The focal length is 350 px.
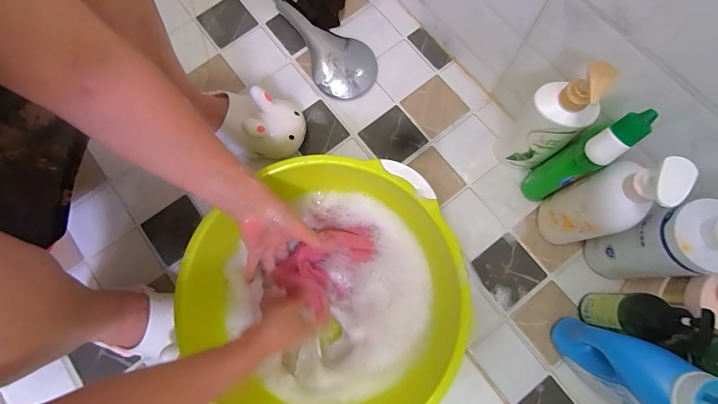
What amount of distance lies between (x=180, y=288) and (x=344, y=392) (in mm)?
270

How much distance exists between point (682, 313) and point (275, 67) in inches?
28.52

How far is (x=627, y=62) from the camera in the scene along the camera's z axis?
40.6cm

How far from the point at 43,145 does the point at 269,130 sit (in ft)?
1.044

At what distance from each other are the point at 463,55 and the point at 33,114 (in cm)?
68.2

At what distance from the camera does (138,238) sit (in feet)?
2.059

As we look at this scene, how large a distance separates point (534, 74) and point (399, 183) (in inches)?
10.56

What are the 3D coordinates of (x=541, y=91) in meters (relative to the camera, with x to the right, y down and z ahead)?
(0.241, -0.145, 0.468)

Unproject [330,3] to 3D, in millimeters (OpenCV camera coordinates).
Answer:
(-55, -390, 695)

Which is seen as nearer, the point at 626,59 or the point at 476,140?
the point at 626,59

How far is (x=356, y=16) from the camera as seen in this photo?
0.713 m

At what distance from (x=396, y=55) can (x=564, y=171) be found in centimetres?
38.3

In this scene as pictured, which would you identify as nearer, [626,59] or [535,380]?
[626,59]

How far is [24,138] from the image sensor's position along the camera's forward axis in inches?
19.47

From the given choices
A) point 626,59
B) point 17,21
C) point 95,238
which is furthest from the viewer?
point 95,238

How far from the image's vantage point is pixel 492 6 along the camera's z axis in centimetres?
52.3

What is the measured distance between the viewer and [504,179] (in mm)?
619

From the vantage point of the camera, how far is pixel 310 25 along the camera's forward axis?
689 mm

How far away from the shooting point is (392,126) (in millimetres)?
655

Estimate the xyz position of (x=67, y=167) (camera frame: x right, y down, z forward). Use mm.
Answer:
(-447, -53, 543)

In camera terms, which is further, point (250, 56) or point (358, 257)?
point (250, 56)

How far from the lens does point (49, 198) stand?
524 millimetres

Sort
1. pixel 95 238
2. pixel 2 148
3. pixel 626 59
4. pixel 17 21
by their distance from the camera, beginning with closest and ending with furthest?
pixel 17 21 → pixel 626 59 → pixel 2 148 → pixel 95 238
